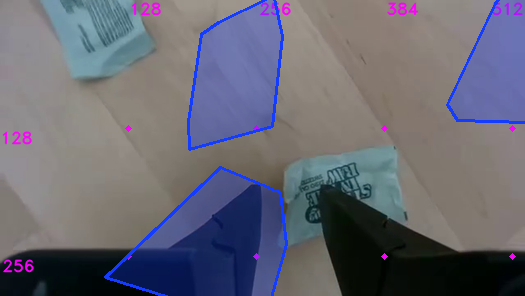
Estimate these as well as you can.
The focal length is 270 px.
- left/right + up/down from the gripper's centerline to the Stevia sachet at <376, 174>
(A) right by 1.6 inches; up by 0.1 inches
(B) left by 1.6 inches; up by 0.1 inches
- A
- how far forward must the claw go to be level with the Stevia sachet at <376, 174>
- 0.5 inches
